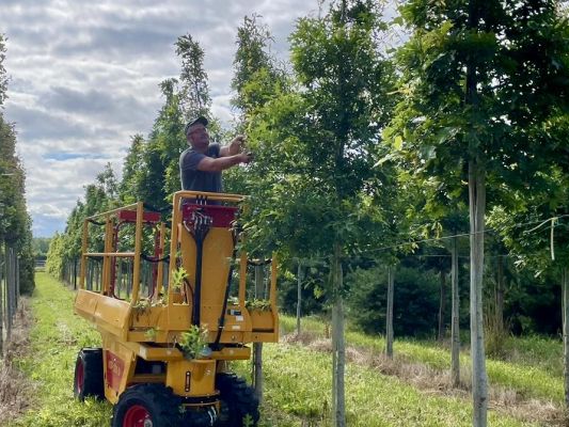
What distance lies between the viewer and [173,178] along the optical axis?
11.5 meters

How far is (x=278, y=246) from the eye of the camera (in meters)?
6.62

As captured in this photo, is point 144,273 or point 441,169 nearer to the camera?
point 441,169

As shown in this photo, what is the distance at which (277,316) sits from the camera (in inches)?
290

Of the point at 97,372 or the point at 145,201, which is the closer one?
the point at 97,372

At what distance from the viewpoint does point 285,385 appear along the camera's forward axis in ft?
35.1

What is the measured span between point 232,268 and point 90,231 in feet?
49.8

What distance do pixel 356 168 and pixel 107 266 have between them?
12.9 feet

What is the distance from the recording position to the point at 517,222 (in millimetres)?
8611

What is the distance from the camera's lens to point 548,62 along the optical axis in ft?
17.8

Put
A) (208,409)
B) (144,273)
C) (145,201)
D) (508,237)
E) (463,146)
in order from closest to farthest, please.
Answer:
(463,146) → (208,409) → (508,237) → (145,201) → (144,273)

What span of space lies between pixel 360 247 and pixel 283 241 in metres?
0.94

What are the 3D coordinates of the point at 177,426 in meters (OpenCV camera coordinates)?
(-1.08, 2.15, 6.29)

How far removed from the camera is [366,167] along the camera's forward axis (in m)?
7.00

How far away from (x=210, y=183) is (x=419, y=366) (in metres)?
6.88

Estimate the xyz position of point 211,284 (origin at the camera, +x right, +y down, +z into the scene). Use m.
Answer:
(-0.80, 0.78, 6.89)

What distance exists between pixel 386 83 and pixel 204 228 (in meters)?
2.62

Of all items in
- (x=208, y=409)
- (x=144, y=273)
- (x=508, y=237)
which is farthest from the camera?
(x=144, y=273)

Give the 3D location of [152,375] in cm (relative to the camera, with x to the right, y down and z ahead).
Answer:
(-161, 196, 757)

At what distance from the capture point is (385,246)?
6.99 metres

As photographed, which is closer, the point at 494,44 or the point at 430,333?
the point at 494,44

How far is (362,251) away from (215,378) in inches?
86.2

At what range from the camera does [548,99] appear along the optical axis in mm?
5349
